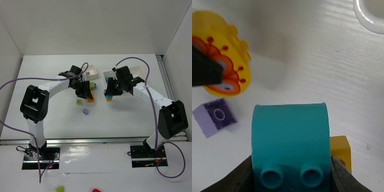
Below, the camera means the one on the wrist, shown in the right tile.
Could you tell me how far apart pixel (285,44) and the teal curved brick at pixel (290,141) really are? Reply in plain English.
Approximately 166 millimeters.

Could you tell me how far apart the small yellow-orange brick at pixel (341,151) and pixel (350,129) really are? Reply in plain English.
Approximately 104 millimeters.

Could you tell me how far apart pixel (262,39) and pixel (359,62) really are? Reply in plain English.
Approximately 94 millimeters.

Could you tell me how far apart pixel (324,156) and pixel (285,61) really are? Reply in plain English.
Approximately 168 millimeters.

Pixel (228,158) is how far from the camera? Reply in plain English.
I'd estimate 334 millimeters.

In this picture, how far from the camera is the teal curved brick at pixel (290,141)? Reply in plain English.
Close to 115 millimeters.

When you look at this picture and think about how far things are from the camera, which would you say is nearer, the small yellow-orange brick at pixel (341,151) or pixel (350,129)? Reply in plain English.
That's the small yellow-orange brick at pixel (341,151).

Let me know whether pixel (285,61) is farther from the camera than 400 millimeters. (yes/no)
no

